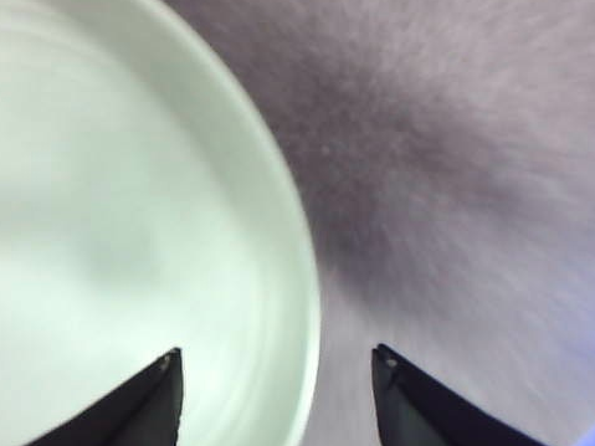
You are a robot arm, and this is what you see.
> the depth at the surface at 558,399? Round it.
About 16 centimetres
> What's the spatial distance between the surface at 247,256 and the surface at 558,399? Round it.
About 10 centimetres
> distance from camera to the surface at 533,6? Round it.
About 15 centimetres
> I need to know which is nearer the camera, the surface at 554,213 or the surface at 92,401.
The surface at 554,213
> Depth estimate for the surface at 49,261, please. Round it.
About 17 centimetres
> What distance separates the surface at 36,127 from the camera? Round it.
About 16 centimetres
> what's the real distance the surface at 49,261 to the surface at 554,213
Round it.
About 15 centimetres
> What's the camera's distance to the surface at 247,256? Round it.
About 16 centimetres
